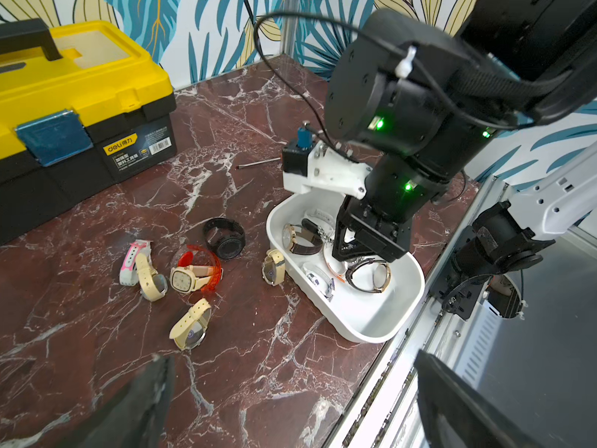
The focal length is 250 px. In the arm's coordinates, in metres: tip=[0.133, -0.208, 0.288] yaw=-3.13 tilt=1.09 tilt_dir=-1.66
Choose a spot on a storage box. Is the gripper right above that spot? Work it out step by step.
Storage box: at (56, 103)
Spot straight below the gripper: (254, 397)
Error right in the picture ≈ -0.285 m
Error up in the picture ≈ 0.290 m
Picture right, in the arm's axes = (cos(yaw), sin(yaw)) = (cos(-3.13), sin(-3.13)) = (-1.000, -0.012)
Picture up, in the arm's axes = (-sin(yaw), cos(yaw)) = (0.012, -1.000)
Move = error right × picture right + error up × picture up = -0.285 × (-1.000, -0.012) + 0.290 × (0.012, -1.000) = (0.288, -0.287) m
Target = tip + move = (0.133, -0.208) + (0.288, -0.287) = (0.421, -0.495) m
Length of the move = √(0.288² + (-0.287)²) = 0.407 m
Lined up (within 0.02 m)? 0.407 ≥ 0.02, so no
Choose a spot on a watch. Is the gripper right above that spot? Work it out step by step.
Watch: at (228, 246)
Spot straight below the gripper: (254, 397)
Error right in the picture ≈ -0.058 m
Error up in the picture ≈ 0.188 m
Picture right, in the arm's axes = (cos(yaw), sin(yaw)) = (cos(-3.13), sin(-3.13)) = (-1.000, -0.012)
Picture up, in the arm's axes = (-sin(yaw), cos(yaw)) = (0.012, -1.000)
Move = error right × picture right + error up × picture up = -0.058 × (-1.000, -0.012) + 0.188 × (0.012, -1.000) = (0.060, -0.187) m
Target = tip + move = (0.133, -0.208) + (0.060, -0.187) = (0.193, -0.395) m
Length of the move = √(0.060² + (-0.187)²) = 0.196 m
Lined up (within 0.02 m)? 0.196 ≥ 0.02, so no
